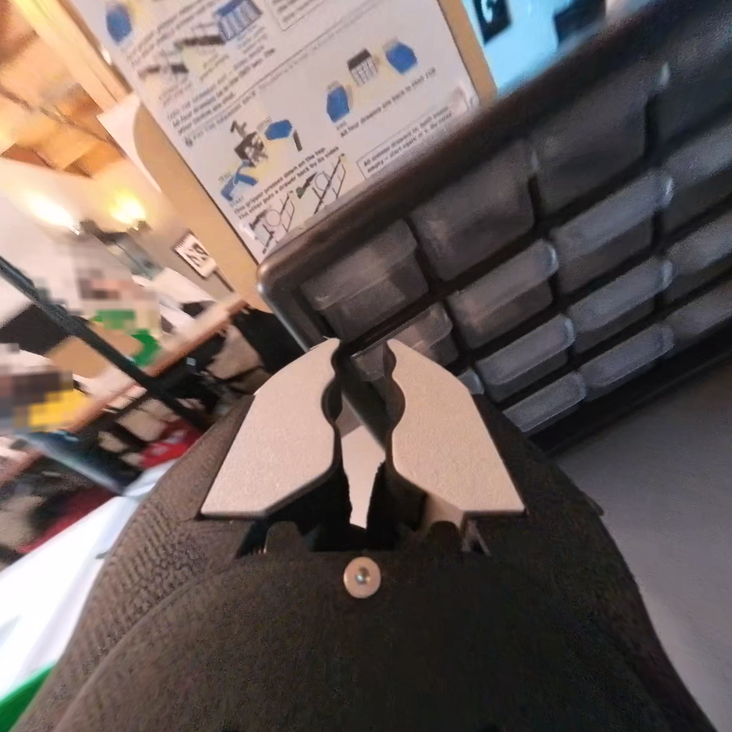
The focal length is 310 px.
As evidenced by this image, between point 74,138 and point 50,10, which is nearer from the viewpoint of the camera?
point 50,10

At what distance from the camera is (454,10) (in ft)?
0.958

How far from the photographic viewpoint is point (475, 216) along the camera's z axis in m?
0.136

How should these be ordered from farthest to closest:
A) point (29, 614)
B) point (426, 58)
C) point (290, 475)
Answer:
point (29, 614)
point (426, 58)
point (290, 475)

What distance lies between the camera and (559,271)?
0.163 m

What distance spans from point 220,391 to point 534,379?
75.67 inches

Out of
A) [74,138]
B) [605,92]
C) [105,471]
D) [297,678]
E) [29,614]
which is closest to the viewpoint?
[297,678]

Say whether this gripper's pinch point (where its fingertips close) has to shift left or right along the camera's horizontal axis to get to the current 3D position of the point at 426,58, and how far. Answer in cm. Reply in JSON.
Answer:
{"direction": "right", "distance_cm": 5.9}

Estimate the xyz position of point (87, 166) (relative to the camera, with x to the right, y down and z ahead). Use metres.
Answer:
(-4.519, -3.236, 4.990)

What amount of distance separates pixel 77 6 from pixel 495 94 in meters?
0.389

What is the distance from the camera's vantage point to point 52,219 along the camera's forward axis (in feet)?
12.000

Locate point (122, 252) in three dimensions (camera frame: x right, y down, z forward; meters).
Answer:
(-3.602, -1.681, 4.552)

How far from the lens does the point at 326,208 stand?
142mm

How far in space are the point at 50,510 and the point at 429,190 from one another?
9.390ft

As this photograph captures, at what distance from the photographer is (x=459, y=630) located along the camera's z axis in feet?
0.144

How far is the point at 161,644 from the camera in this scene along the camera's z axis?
1.67 inches

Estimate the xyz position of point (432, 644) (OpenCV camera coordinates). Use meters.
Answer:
(0.009, 0.039, 0.042)

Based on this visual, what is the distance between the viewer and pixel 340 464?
7.4cm

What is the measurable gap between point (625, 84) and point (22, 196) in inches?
216.95

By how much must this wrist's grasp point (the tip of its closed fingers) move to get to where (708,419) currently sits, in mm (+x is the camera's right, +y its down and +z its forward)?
(218, 44, 52)

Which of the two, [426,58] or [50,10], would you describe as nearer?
[426,58]

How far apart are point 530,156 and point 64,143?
22.641 ft

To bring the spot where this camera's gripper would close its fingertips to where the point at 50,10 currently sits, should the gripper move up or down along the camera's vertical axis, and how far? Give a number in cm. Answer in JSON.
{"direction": "up", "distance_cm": 188.2}

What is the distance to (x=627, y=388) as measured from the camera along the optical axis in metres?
0.213

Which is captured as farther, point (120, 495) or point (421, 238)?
point (120, 495)

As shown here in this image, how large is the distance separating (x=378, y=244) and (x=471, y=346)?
0.080 metres

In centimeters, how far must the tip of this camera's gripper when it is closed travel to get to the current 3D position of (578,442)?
17.9
